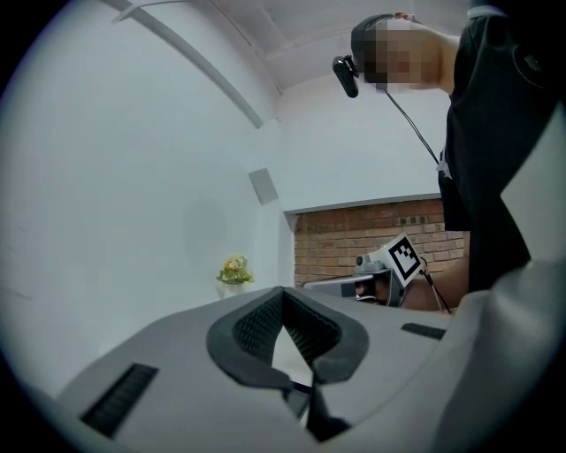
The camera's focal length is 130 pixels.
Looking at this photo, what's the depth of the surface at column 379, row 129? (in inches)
26.3
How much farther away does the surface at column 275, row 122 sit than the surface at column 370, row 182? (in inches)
9.3
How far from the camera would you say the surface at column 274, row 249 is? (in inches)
30.9
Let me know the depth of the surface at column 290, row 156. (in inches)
37.2
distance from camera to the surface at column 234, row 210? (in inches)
27.4
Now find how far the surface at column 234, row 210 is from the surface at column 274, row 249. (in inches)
12.7
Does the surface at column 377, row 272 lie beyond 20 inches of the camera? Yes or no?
no
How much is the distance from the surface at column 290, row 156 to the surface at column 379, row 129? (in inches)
26.4
